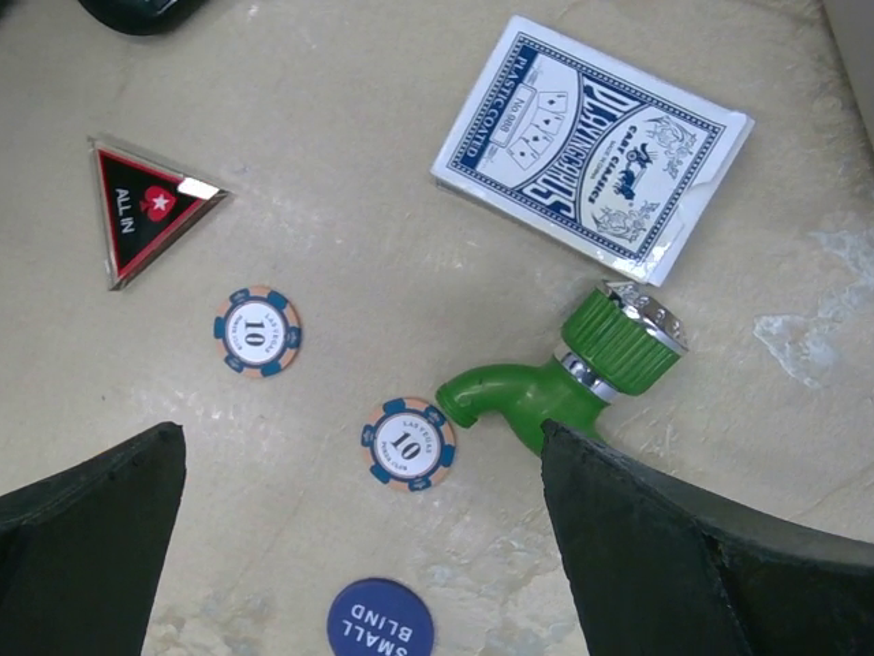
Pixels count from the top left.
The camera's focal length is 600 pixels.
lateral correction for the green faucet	right
